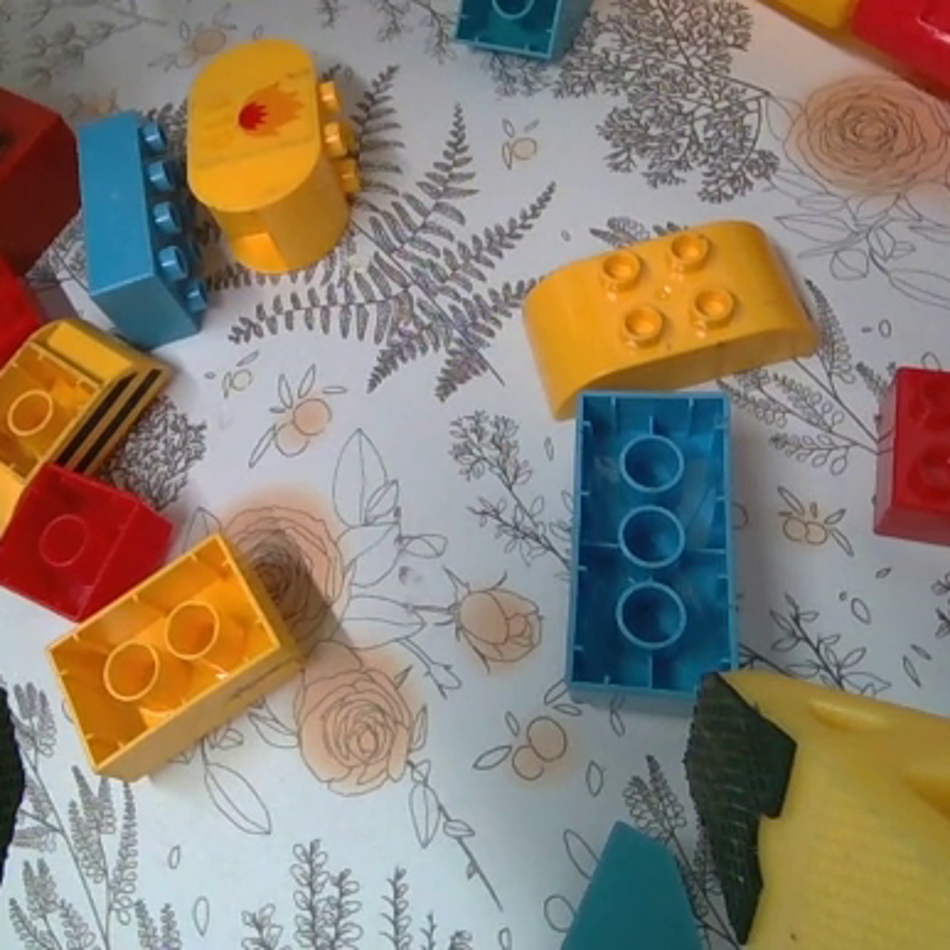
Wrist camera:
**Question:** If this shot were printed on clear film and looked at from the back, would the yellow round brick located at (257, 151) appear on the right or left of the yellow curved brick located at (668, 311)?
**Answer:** Right.

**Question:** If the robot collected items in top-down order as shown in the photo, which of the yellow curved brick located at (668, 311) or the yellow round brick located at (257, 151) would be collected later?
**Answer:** The yellow curved brick.

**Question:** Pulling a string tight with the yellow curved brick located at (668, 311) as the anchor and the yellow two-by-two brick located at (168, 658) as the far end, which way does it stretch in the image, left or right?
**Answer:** Left.

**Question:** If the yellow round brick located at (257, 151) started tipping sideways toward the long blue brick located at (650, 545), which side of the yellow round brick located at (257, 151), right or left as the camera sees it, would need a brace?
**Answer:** Right.

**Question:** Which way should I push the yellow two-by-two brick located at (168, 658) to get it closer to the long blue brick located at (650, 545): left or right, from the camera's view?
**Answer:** Right.

